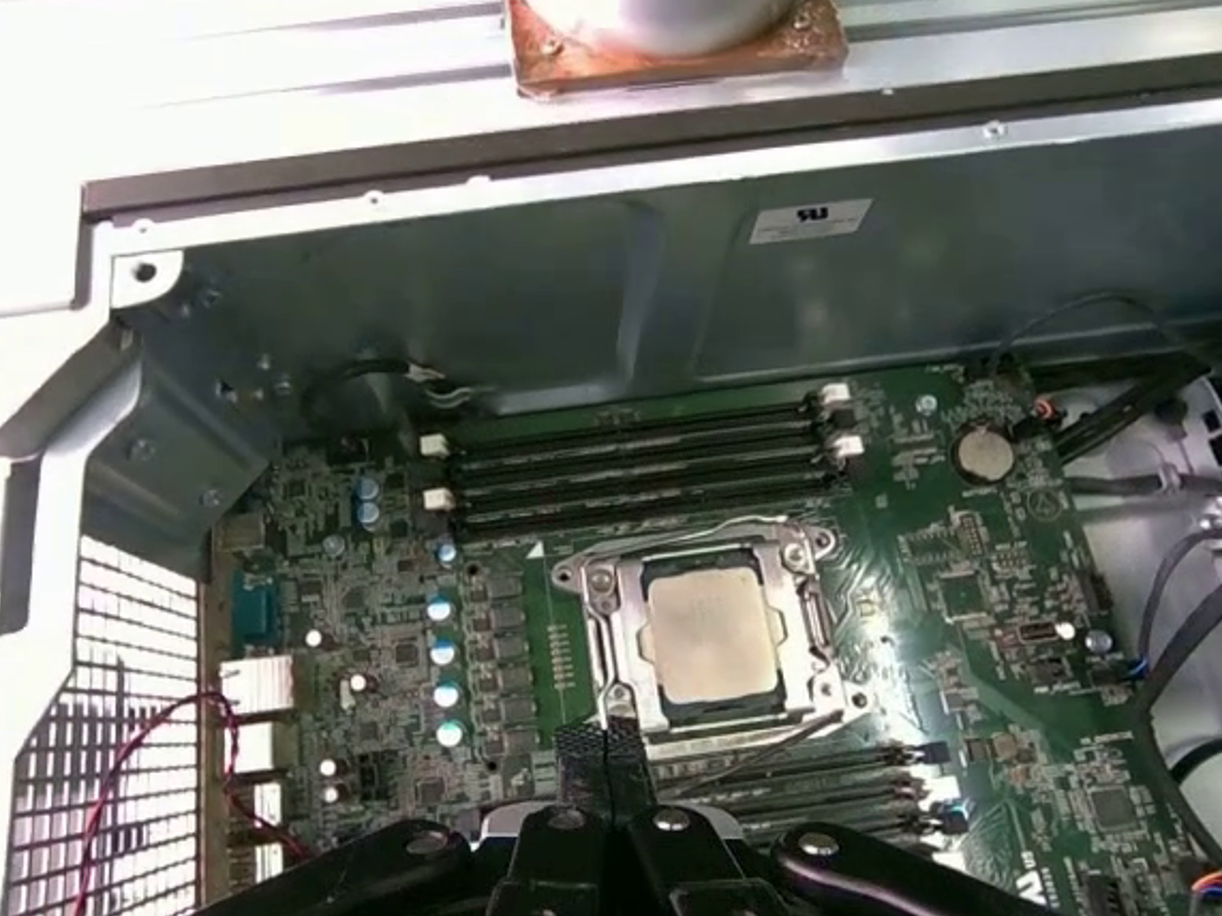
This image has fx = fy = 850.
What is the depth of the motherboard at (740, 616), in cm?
29.1
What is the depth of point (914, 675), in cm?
29.1
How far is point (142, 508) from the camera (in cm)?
22.7
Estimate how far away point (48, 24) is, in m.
0.395
